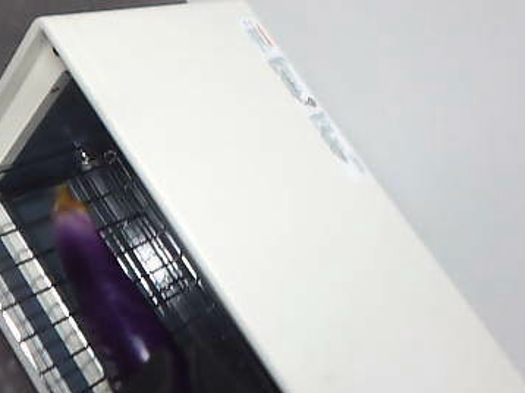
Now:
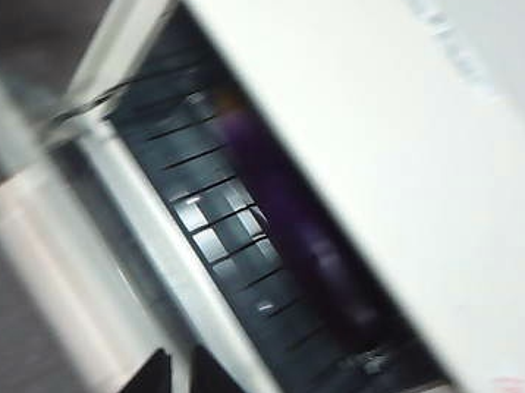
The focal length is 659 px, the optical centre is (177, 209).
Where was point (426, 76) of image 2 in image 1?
[301, 155]
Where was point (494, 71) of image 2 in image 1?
[368, 143]
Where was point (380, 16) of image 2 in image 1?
[260, 98]
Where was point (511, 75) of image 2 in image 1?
[382, 148]
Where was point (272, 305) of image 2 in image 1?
hidden
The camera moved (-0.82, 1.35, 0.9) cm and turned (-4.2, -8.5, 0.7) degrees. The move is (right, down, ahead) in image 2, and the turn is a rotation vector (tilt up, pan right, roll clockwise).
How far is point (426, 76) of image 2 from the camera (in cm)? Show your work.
Same point in image 1: (301, 155)
Lens distortion: small
Corrected for the turn = (301, 155) rotated by (4.2, 8.5, -0.7) degrees = (407, 100)
Disparity in y = 100 - 76 = 24 px
Pixels from centre = 100 - 209 = -109 px
Depth = (focal length * move down - pixels from centre * move ahead) / disparity = (659 * 1.35 - (-109) * 0.9) / 24 = (889.65 - (-98.1)) / 24 = 987.75 / 24 = 41.2 cm
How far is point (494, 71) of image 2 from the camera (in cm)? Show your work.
Same point in image 1: (368, 143)
Lens distortion: small
Corrected for the turn = (368, 143) rotated by (4.2, 8.5, -0.7) degrees = (481, 85)
Disparity in y = 85 - 71 = 14 px
Pixels from centre = 85 - 209 = -124 px
Depth = (focal length * move down - pixels from centre * move ahead) / disparity = (659 * 1.35 - (-124) * 0.9) / 14 = (889.65 - (-111.6)) / 14 = 1001.25 / 14 = 71.5 cm
